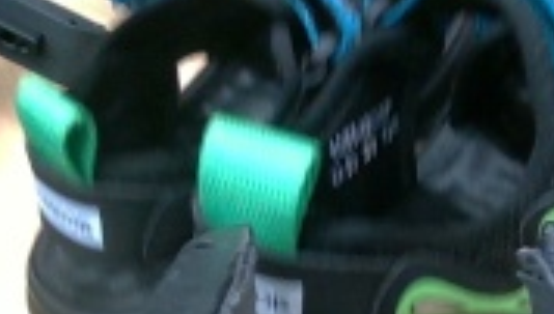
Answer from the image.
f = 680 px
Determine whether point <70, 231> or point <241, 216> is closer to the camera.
point <241, 216>

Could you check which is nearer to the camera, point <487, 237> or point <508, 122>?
point <487, 237>

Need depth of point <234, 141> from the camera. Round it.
0.16 m

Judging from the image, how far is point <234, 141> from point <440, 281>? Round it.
0.06 m

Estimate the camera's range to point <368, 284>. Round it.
0.15 m

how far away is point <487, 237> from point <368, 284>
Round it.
0.03 m

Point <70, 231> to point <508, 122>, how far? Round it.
0.13 m

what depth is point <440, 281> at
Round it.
0.15 m

